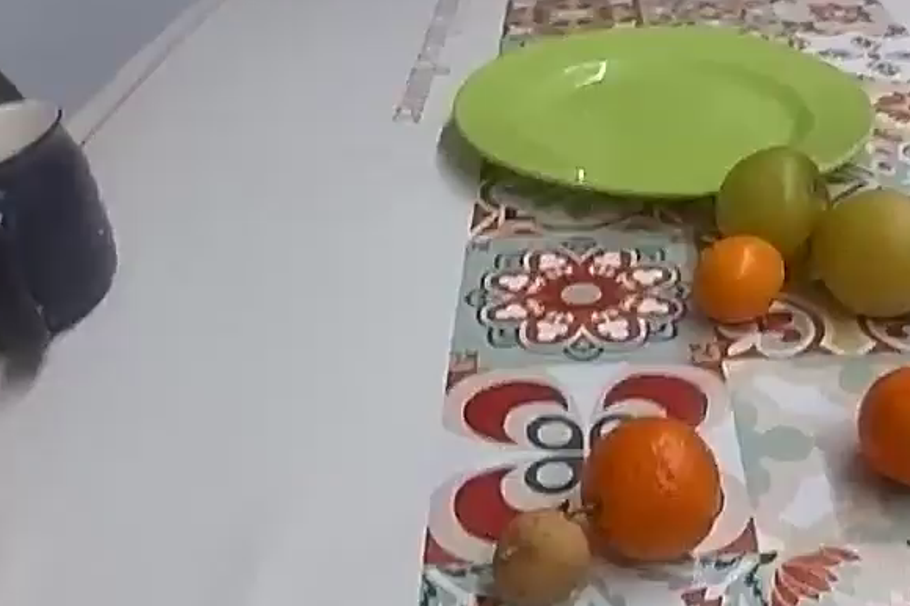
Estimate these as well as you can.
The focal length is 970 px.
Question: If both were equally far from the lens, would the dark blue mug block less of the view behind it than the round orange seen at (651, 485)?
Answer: no

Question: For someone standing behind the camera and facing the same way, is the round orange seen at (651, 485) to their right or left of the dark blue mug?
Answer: right

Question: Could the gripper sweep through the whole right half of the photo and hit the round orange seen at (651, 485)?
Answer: yes

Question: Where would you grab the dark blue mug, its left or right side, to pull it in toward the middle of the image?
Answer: right

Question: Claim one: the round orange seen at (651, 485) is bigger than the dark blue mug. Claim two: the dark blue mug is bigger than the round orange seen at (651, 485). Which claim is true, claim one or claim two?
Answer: claim two

